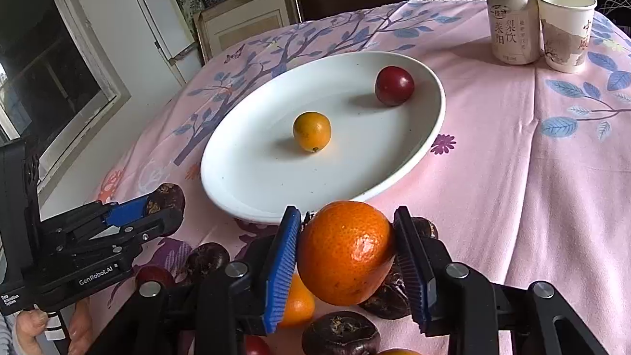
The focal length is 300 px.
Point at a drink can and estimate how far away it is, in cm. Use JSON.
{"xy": [512, 23], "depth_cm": 27.4}
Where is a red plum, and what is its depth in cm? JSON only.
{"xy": [394, 86], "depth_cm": 28.9}
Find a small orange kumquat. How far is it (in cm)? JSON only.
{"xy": [311, 130], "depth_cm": 27.5}
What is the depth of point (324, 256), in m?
0.10
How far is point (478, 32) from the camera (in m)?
0.39
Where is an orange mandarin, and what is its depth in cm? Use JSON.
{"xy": [346, 252], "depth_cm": 10.0}
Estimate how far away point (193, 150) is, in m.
0.39
